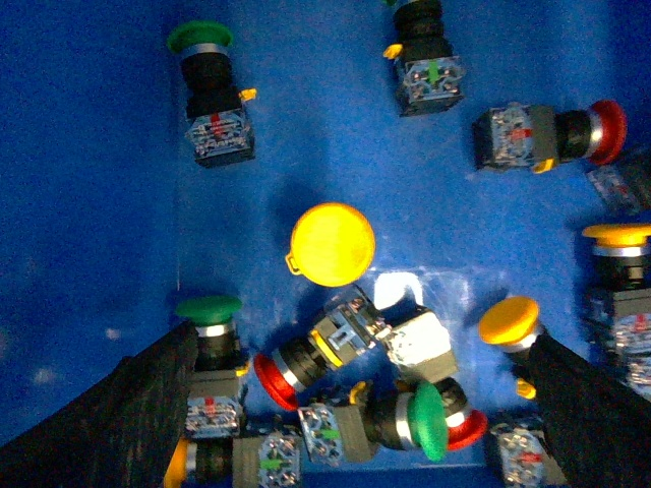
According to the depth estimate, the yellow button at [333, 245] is 181 millimeters from the camera.
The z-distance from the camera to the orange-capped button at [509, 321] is 229 millimeters.
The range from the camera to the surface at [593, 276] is 255 millimeters.
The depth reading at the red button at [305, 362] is 221 millimeters.
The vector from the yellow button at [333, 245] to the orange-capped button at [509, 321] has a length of 120 millimeters.
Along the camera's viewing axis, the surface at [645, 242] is 229 millimeters out.
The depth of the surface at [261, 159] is 252 millimeters.
